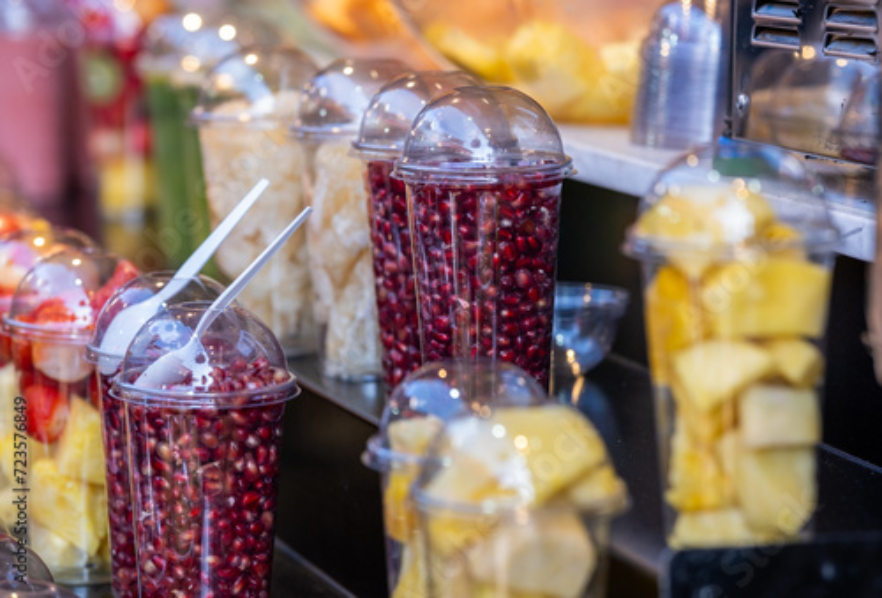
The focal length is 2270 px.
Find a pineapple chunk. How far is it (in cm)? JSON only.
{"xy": [768, 299], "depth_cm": 98.5}
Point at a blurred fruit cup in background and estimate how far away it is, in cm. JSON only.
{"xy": [734, 339], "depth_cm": 98.9}
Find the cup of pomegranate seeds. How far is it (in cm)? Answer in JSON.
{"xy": [392, 212], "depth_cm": 134.4}
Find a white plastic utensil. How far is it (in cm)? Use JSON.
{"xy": [171, 288], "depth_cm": 133.5}
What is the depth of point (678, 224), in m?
0.995
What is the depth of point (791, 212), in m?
1.003
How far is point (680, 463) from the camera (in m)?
1.023
